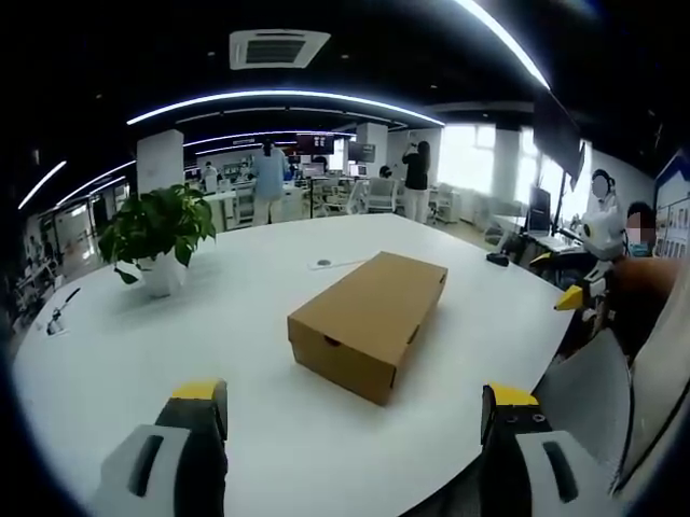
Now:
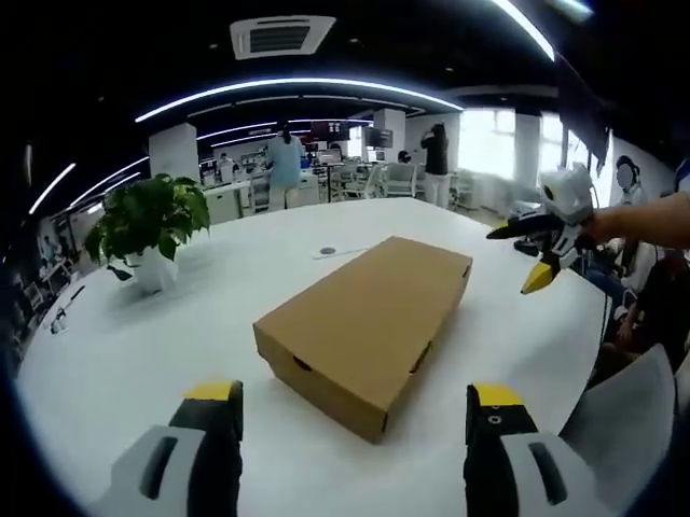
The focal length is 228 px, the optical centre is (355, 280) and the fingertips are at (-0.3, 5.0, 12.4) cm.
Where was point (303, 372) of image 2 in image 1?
[329, 348]
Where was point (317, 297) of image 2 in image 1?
[332, 298]
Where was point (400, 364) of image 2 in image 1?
[399, 338]
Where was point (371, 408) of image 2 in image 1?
[383, 365]
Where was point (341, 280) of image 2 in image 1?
[348, 286]
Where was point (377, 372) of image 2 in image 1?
[385, 343]
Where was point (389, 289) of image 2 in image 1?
[385, 292]
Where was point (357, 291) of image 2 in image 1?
[362, 293]
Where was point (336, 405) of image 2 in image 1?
[353, 372]
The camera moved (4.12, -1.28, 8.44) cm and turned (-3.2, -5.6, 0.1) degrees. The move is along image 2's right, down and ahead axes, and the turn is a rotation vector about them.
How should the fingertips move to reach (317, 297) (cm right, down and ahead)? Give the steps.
Match in image 1: (332, 298)
Lens distortion: small
Without the rotation = (332, 298) rotated by (3.2, 5.6, -0.1) degrees = (354, 285)
Parallax in x = 354 − 317 = 37 px
Pixels from centre = 354 − 355 = -1 px
Depth = (focal length × move right − pixels from centre × move ahead) / parallax = (228 × 4.12 − (-1) × 8.44) / 37 = (939.36 − (-8.44)) / 37 = 947.8 / 37 = 25.6 cm
Right of the camera = (x − centre x) × depth / focal length = (317 − 355) × 25.6 / 228 = -4.3 cm
Down from the camera = (y − centre y) × depth / focal length = (297 − 280) × 25.6 / 228 = 1.9 cm
Offset = (right, down, depth) − fingertips = (-4.3, 1.9, 25.6) − (-0.3, 5.0, 12.4) = (-4.0, -3.1, 13.2) cm
Would closing now pinch that exact spot? no
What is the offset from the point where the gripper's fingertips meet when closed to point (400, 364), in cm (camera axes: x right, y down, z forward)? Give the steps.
Match in image 1: (399, 338)
Lens distortion: too large to triangulate
Depth ≈ 17.1 cm
Right of the camera ≈ 3.6 cm
Down from the camera ≈ 6.7 cm
Offset = (right, down, depth) − fingertips = (3.6, 6.7, 17.1) − (-0.3, 5.0, 12.4) = (3.9, 1.7, 4.7) cm
Would closing now pinch that exact spot? no
